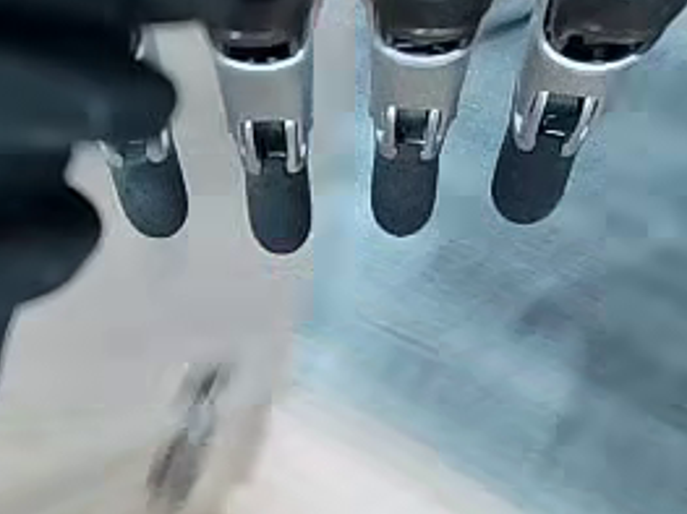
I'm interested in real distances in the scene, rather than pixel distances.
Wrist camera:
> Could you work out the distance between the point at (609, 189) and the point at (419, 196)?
about 454 mm
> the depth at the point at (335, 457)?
about 593 mm
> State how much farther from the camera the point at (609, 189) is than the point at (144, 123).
about 547 mm
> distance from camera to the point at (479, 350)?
about 632 mm
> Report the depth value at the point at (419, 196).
about 205 mm
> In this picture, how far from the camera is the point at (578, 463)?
about 612 mm
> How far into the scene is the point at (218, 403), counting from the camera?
about 537 mm
